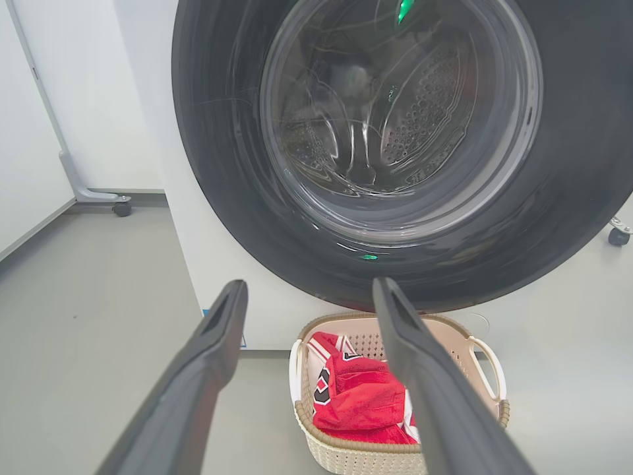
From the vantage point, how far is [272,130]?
413 millimetres

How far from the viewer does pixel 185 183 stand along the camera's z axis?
0.449 meters

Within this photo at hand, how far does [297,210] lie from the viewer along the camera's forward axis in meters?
0.460

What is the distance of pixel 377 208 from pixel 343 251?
0.270 feet

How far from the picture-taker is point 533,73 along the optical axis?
1.217ft

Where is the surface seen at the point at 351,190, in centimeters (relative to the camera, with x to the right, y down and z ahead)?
(5.1, -6.7, 47.4)

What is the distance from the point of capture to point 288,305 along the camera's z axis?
1.816 ft

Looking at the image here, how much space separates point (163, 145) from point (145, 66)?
0.297ft

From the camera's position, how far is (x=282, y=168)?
44.4 cm

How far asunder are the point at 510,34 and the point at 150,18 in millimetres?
389

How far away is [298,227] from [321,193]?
0.197ft

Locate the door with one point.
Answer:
(226, 165)

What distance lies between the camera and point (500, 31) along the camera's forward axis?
36.3 centimetres

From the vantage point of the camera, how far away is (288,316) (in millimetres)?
567

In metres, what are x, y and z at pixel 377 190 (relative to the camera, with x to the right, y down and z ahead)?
(0.088, -0.067, 0.473)
